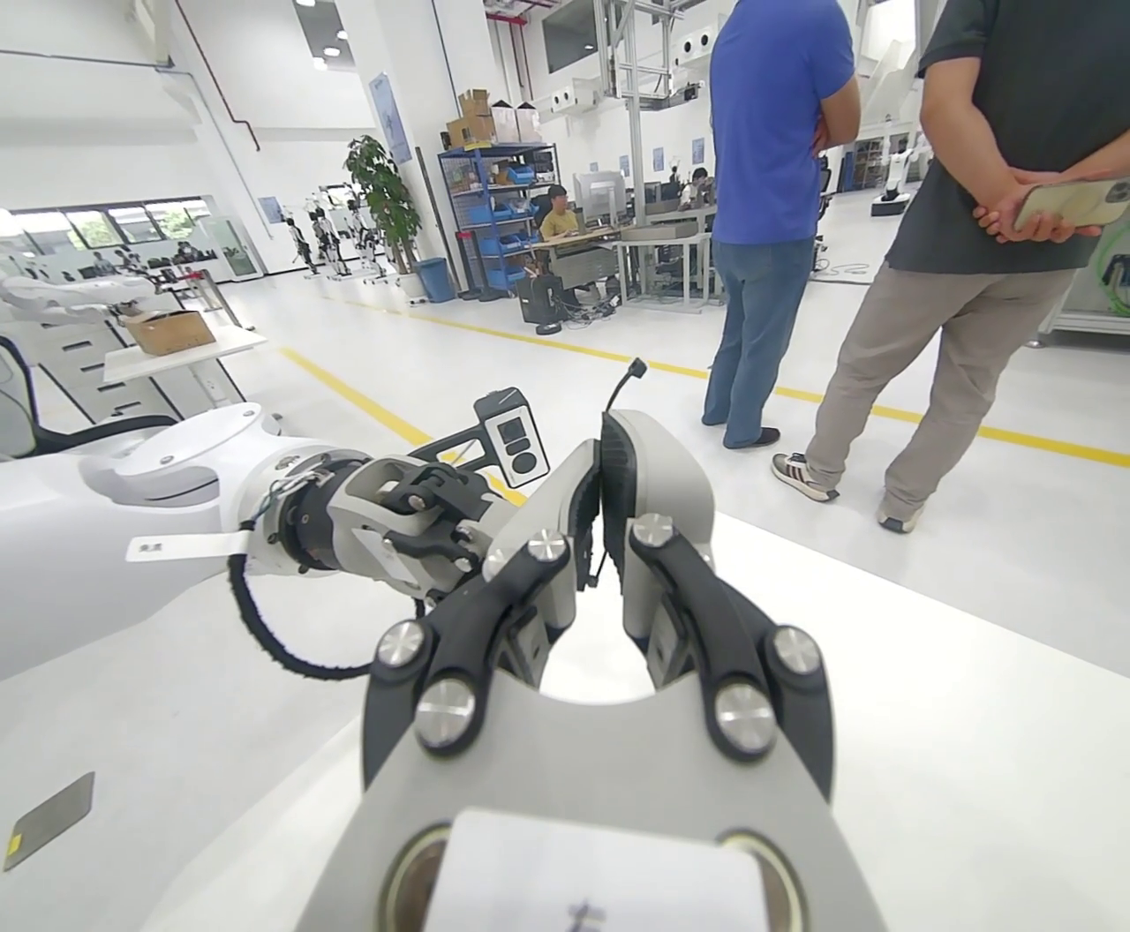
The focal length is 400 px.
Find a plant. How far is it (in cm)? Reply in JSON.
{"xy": [374, 173], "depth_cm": 454.6}
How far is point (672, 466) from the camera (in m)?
0.10
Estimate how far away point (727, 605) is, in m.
0.07
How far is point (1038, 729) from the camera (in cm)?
30.9
